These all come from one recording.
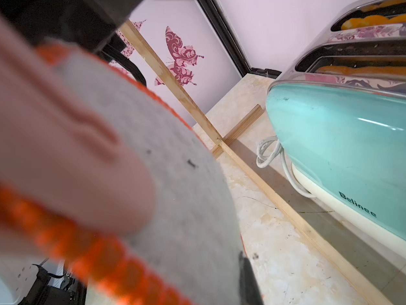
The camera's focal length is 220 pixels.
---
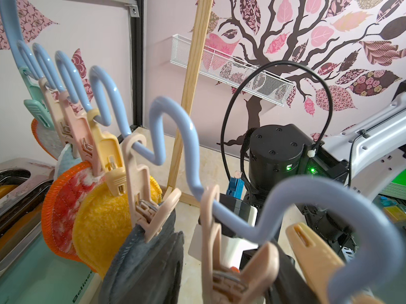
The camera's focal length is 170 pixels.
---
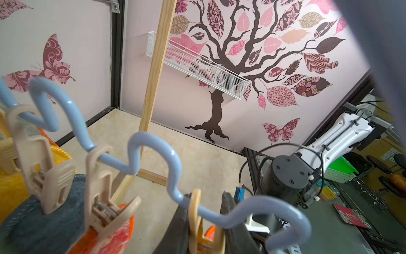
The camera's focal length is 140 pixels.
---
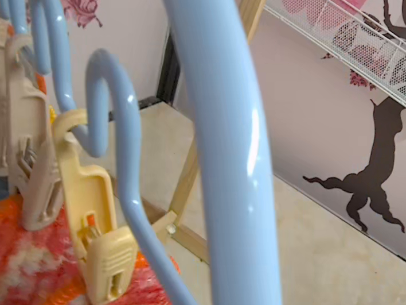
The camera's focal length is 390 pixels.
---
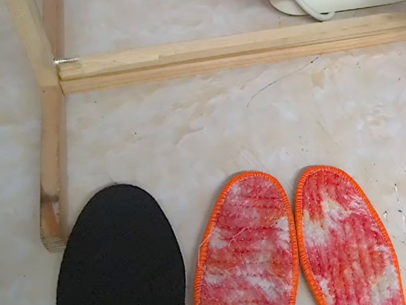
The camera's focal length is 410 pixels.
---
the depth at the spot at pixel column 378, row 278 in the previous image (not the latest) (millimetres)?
The depth is 659 mm.
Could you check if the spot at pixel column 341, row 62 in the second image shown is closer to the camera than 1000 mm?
yes
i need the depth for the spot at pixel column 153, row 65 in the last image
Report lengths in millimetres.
405 mm, roughly.
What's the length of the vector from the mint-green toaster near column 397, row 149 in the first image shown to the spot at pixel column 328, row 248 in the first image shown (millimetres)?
That's roughly 151 mm.
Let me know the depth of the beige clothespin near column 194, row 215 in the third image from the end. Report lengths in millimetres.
Its depth is about 74 mm.
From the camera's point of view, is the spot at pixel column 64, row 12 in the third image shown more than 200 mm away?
yes
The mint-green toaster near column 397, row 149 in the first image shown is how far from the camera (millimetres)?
129 mm.
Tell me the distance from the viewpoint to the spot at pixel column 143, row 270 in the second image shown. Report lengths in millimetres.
It's about 72 mm away.
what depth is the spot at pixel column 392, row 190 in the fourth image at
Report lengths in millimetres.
Maybe 754 mm.
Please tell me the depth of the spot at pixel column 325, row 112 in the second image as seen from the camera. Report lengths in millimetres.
634 mm from the camera.
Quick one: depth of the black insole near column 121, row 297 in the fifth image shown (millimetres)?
I'd estimate 321 mm.
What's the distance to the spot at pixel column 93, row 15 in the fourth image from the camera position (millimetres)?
Maybe 739 mm.
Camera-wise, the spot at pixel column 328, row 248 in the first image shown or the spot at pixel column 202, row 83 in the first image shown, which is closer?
The closer one is the spot at pixel column 328, row 248 in the first image shown.
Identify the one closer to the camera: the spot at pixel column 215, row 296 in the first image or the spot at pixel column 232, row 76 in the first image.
Should be the spot at pixel column 215, row 296 in the first image.
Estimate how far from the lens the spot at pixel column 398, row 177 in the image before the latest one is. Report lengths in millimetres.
Around 736 mm.
